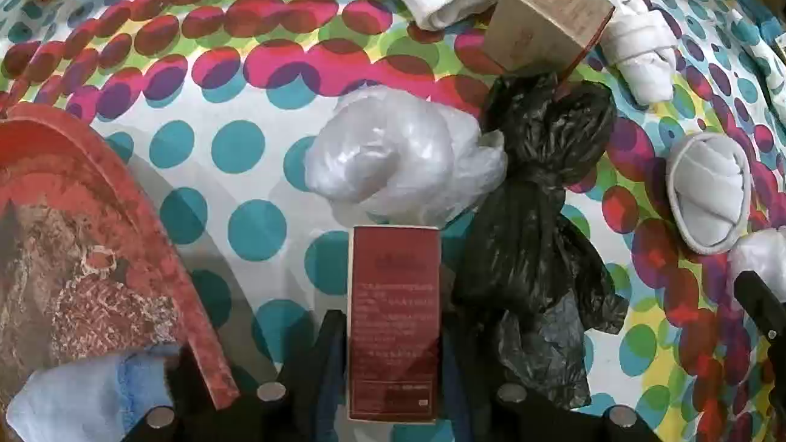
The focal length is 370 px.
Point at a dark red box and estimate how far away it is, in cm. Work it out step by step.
Position in the image: (395, 263)
Edge pixels: (348, 323), (439, 324)
Size in the image = √((439 - 348)² + (324 - 323)²) = 91 px
Real size ≈ 2.7 cm
Depth = focal length · real size / size in the image = 370 · 2.7 / 91 = 11.0 cm
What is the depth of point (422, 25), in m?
0.15
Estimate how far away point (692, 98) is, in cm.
16.9
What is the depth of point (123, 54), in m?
0.15
